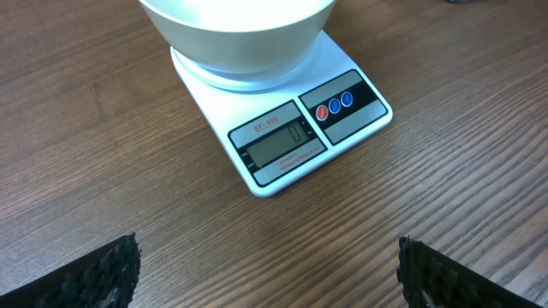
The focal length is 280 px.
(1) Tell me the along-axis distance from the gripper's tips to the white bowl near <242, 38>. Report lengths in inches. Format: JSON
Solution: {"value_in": 4.7}
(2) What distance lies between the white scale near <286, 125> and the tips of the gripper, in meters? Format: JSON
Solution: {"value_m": 0.158}
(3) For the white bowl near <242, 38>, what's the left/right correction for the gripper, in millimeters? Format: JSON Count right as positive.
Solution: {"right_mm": -20}
